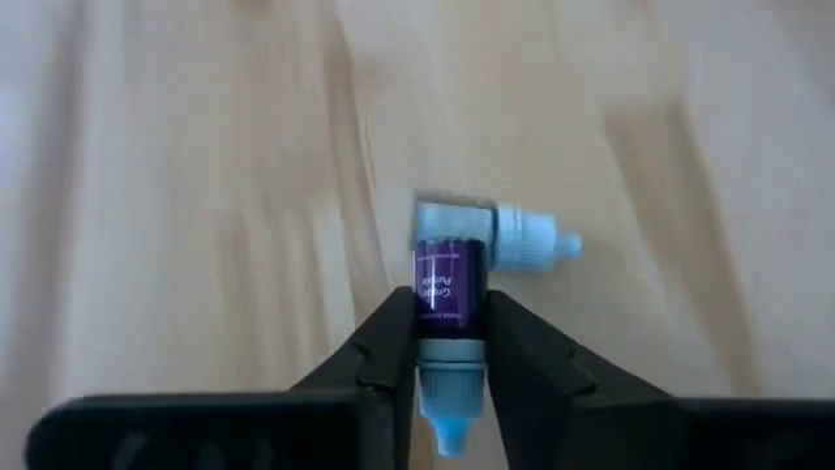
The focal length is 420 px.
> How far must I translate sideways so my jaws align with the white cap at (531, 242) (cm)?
Right 2.2 cm.
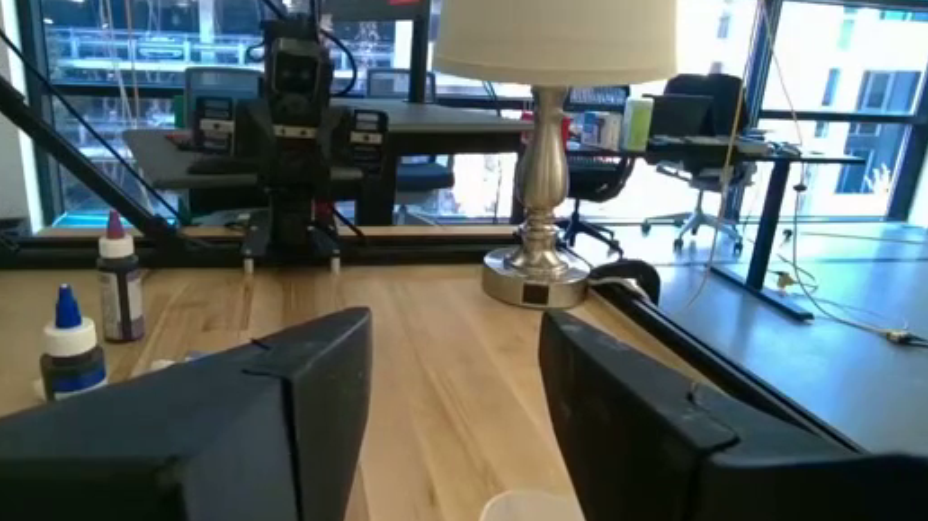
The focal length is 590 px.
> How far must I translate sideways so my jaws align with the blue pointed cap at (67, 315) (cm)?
Left 20.9 cm.
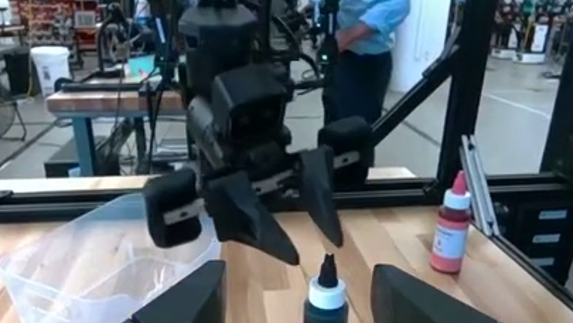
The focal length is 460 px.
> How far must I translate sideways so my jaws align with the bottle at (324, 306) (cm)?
Right 3.3 cm.
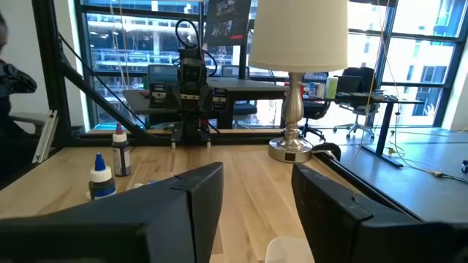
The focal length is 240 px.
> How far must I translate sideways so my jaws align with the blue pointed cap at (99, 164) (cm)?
Left 20.9 cm.
